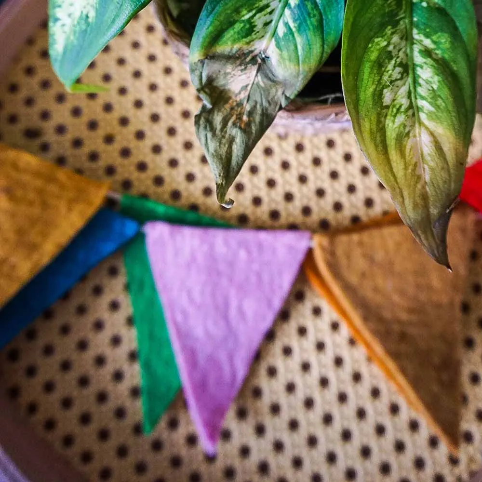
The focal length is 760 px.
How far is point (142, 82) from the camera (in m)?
0.361
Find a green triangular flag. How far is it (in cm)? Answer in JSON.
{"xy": [151, 309], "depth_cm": 34.1}
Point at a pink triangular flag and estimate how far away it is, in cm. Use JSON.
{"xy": [219, 306], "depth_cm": 33.5}
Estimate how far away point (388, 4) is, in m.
0.230
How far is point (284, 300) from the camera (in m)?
0.338
